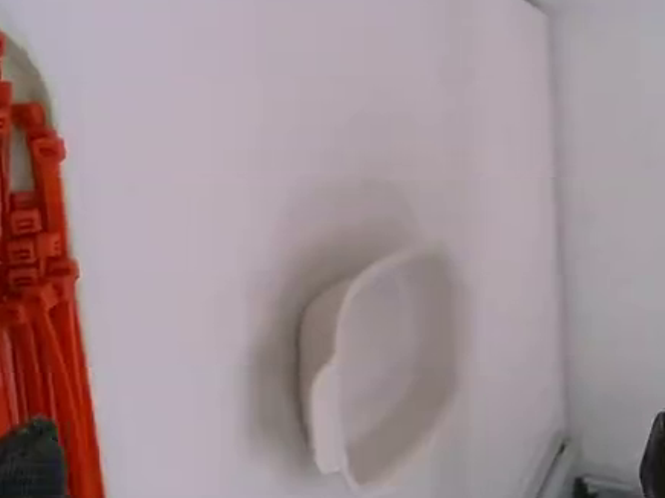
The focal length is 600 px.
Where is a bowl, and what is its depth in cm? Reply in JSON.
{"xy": [378, 364], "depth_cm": 44.8}
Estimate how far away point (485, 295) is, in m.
0.671
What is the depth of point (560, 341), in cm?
98.9
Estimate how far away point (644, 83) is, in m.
0.899
